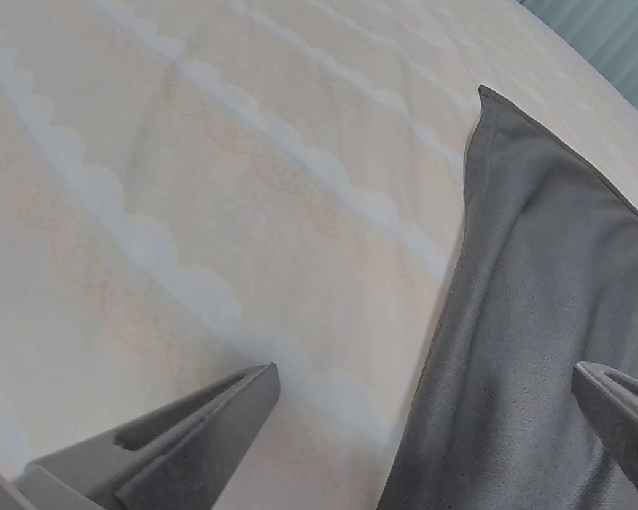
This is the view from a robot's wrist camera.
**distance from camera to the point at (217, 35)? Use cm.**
approx. 17.3cm

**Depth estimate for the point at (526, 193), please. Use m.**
approx. 0.175m

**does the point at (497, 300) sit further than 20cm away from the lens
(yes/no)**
no

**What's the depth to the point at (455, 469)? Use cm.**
approx. 9.8cm

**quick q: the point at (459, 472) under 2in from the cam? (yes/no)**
no

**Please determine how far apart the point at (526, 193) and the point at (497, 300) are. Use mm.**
approx. 89mm

